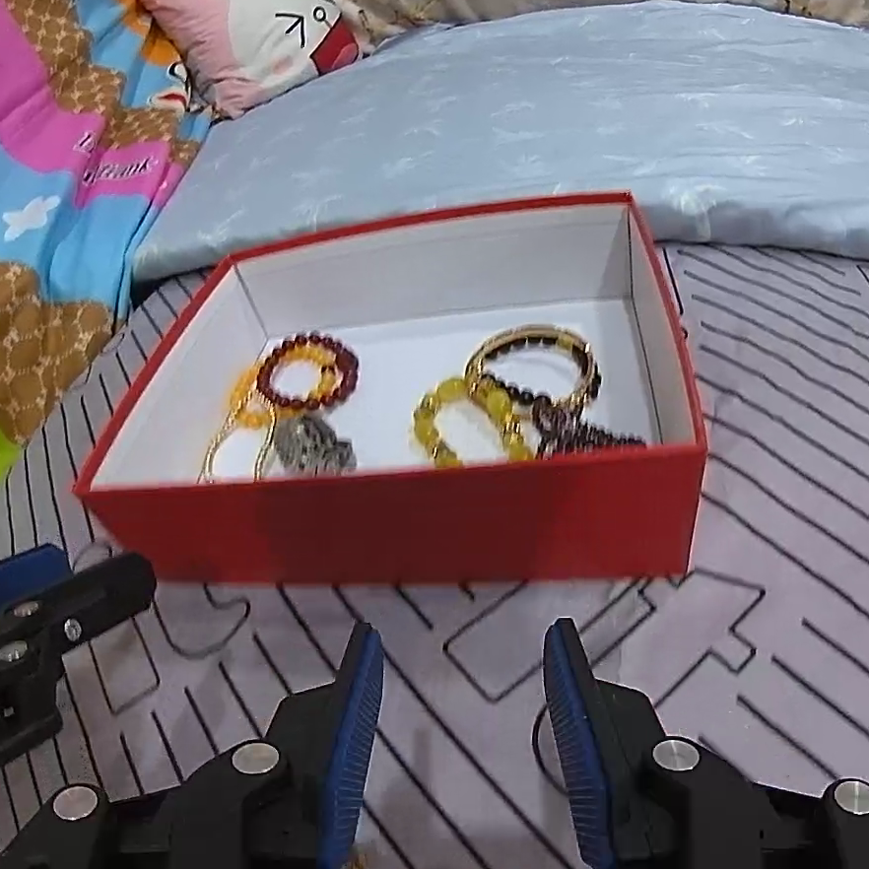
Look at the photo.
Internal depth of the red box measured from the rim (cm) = 6.2
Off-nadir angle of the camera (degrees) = 47
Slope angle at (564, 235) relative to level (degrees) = 85
